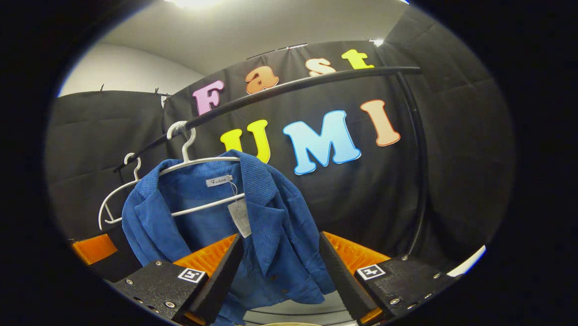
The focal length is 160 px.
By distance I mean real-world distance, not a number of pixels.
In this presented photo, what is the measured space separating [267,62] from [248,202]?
104.1cm

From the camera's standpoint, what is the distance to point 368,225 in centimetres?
76.7

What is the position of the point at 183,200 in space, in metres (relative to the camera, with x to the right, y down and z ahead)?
(-0.192, 0.079, 0.237)

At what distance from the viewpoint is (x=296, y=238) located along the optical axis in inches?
12.81

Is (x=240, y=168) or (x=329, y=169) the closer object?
(x=240, y=168)

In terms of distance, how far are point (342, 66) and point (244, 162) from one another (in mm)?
924

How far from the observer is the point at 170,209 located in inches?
8.42

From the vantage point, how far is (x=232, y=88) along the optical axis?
915 mm

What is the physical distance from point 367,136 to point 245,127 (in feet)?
2.270

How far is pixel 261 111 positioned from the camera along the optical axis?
87.8 centimetres

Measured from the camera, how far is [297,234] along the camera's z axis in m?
0.330

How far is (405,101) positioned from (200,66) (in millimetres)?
2924

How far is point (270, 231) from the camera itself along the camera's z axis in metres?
0.281

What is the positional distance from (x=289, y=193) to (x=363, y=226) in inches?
27.45

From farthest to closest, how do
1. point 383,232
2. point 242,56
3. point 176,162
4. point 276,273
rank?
point 242,56
point 383,232
point 276,273
point 176,162

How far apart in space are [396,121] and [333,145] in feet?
1.345

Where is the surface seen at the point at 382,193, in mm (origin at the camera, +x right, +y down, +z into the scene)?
(513, 185, 739)

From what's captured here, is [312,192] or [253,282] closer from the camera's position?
[253,282]

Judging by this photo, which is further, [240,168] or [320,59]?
[320,59]

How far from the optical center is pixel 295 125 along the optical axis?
0.821 m

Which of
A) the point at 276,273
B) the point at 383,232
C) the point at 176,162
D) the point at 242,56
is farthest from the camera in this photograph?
the point at 242,56

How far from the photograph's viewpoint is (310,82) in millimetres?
187

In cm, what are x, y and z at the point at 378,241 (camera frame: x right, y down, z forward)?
(58.4, 56.1, 77.4)
